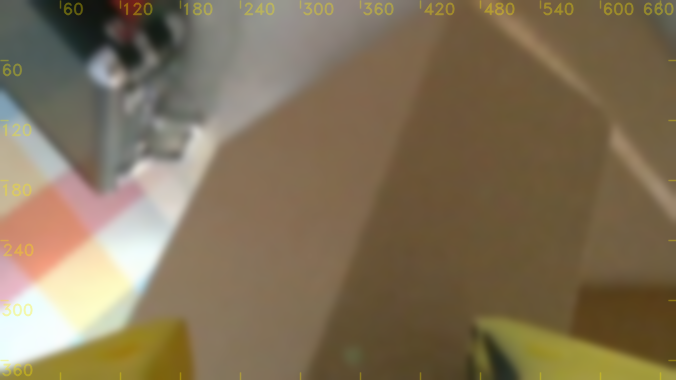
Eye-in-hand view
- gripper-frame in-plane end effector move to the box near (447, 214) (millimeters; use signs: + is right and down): [22, -8]
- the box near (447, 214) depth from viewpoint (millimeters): 111
